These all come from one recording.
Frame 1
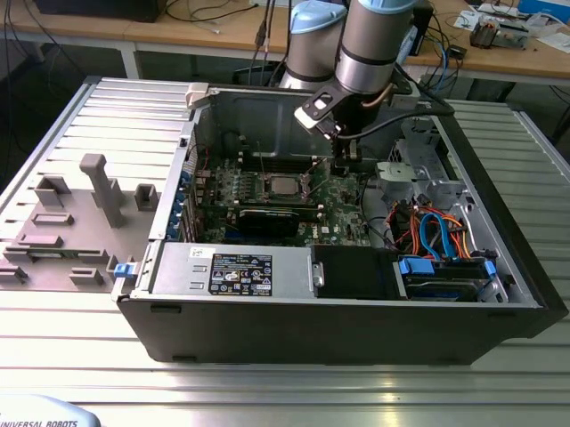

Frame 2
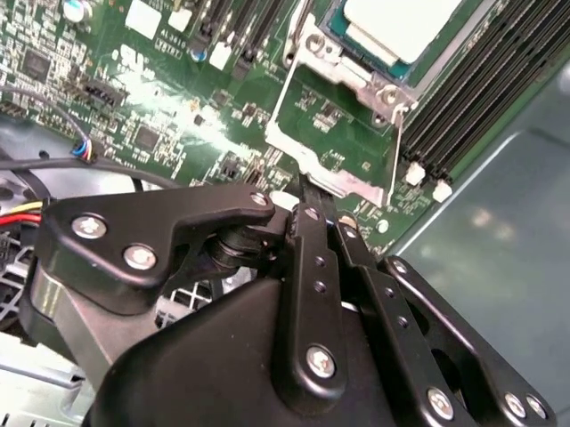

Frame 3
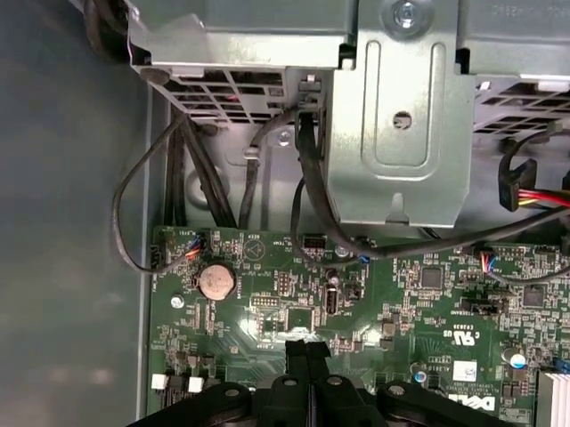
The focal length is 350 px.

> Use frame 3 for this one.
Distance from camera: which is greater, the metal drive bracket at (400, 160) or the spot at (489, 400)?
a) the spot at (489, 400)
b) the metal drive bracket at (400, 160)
a
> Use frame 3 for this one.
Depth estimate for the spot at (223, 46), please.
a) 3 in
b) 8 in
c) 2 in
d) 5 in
d
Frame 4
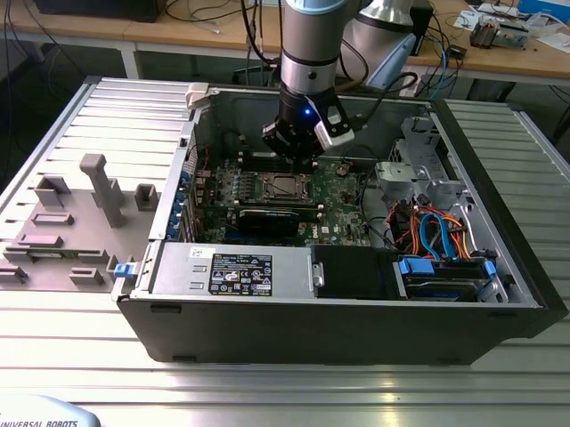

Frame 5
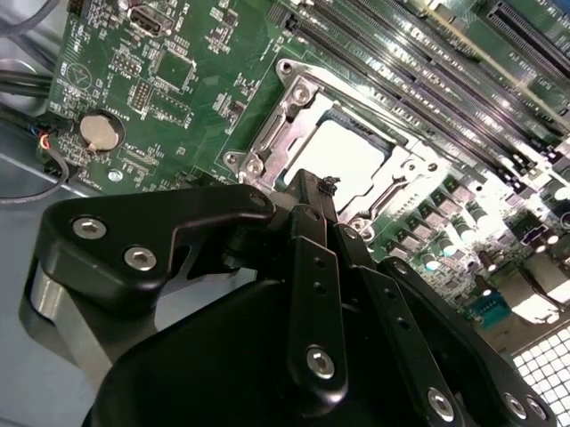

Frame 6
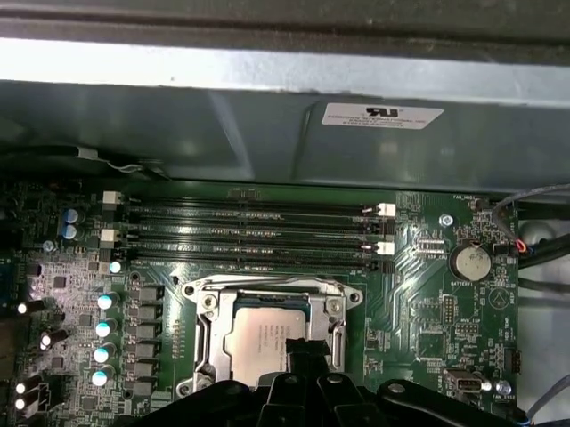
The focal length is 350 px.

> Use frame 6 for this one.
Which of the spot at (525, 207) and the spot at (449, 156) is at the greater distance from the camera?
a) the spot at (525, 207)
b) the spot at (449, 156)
a
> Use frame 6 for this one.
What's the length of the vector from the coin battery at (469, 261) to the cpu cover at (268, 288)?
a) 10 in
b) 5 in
b
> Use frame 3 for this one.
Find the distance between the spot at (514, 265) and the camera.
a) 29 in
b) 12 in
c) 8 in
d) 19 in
c
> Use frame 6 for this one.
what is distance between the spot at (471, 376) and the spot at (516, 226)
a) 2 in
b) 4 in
b
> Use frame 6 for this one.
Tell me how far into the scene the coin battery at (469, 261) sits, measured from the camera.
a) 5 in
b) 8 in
b
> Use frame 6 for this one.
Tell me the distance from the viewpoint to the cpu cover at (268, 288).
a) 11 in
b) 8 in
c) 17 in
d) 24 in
b
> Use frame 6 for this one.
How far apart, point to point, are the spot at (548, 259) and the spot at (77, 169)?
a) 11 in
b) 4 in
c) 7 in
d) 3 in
a
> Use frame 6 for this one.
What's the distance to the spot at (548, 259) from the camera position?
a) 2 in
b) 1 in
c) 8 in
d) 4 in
c
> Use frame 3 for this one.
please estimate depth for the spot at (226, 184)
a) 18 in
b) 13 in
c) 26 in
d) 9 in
d
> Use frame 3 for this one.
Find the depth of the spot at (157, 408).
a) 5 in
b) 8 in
b
